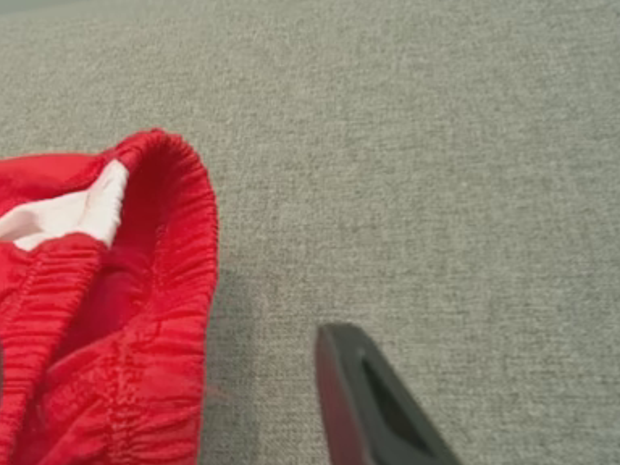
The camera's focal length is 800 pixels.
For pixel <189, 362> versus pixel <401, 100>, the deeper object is pixel <401, 100>.
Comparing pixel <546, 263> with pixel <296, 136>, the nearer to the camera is pixel <546, 263>.
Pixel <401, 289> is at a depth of 0.215 m.
